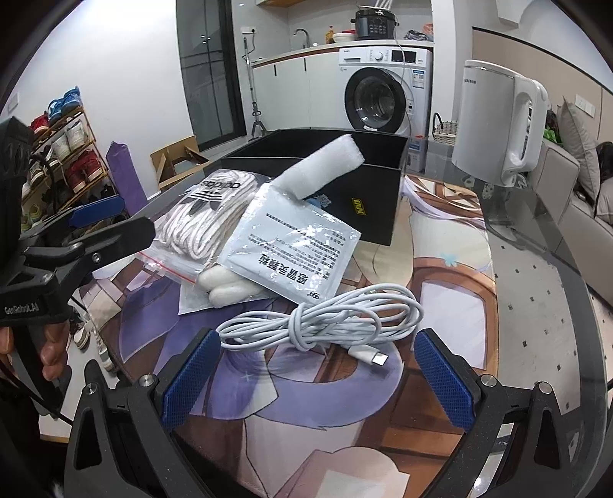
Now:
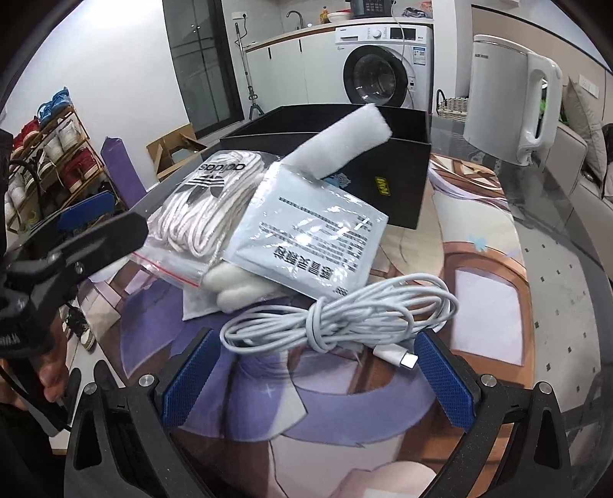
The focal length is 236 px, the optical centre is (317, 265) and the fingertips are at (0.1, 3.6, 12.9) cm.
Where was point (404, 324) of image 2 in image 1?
[374, 329]
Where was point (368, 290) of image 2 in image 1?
[343, 297]
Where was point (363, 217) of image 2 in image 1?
[337, 233]
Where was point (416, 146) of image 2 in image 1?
[389, 172]
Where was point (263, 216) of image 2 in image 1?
[252, 228]
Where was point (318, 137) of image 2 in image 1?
[301, 163]
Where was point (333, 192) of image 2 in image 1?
[313, 210]
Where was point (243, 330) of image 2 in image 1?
[235, 330]
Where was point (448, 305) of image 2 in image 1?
[416, 312]
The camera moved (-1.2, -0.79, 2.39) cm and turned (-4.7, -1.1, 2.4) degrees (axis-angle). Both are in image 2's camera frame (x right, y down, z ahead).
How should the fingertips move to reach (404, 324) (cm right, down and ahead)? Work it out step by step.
Same point in image 1: (374, 329)
Lens distortion: too large to triangulate
Depth by eye ≈ 11.4 cm
Right of the camera ≈ 4.5 cm
Down from the camera ≈ 3.1 cm
From the fingertips = (right, down, depth) − fingertips = (4.5, 3.1, 11.4) − (0.1, 3.6, 12.9) = (4.4, -0.5, -1.5) cm
Is that point where the fingertips would close? maybe
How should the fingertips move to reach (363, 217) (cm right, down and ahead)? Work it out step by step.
Same point in image 1: (337, 233)
Lens distortion: small
Corrected for the turn = (337, 233) rotated by (4.7, 1.1, -2.4) degrees = (340, 212)
Shift in x = 340 − 363 = -23 px
Pixels from centre = 340 − 317 = 23 px
Depth = (focal length × move right − pixels from centre × move ahead) / shift = (236 × (-1.2) − 23 × 2.39) / (-23) = (-283.2 − 54.97) / (-23) = -338.17 / (-23) = 14.7 cm
Right of the camera = (x − centre x) × depth / focal length = (363 − 317) × 14.7 / 236 = 2.9 cm
Down from the camera = (y − centre y) × depth / focal length = (217 − 265) × 14.7 / 236 = -3.0 cm
From the fingertips = (right, down, depth) − fingertips = (2.9, -3.0, 14.7) − (0.1, 3.6, 12.9) = (2.8, -6.6, 1.8) cm
Is that point where the fingertips would close? no
